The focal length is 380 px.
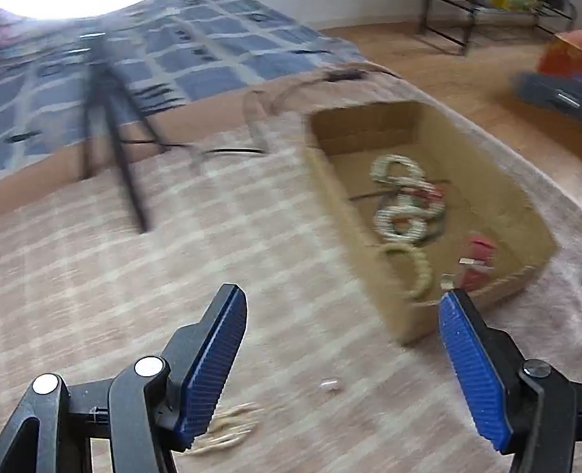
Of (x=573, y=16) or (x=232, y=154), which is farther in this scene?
(x=573, y=16)

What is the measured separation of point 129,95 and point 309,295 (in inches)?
11.04

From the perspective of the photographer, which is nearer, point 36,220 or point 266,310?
point 266,310

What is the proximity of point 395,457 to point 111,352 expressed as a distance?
233 mm

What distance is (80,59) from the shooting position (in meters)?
0.732

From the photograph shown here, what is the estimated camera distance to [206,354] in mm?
88

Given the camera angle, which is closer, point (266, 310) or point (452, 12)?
point (266, 310)

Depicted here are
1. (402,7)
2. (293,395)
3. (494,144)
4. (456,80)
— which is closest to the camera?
(293,395)

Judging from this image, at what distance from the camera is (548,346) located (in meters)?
0.272

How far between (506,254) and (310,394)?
0.237 metres

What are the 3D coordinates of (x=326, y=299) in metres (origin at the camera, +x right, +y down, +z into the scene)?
(0.029, 0.054, 0.317)

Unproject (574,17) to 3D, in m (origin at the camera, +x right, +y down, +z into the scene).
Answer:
(2.248, -1.736, 1.989)

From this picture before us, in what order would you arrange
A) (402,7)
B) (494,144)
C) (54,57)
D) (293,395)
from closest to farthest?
(293,395) < (494,144) < (54,57) < (402,7)

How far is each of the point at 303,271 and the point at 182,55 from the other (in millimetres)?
616

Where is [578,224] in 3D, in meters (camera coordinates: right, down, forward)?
(0.349, -0.006, 0.364)

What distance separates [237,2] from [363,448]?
4.037 ft

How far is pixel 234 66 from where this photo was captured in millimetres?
672

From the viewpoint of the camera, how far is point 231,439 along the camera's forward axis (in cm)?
23.7

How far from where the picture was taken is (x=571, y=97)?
5.58 inches

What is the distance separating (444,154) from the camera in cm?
41.5

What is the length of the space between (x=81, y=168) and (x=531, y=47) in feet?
8.533

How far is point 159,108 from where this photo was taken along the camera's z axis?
56.3 cm

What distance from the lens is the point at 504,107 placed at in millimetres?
1237
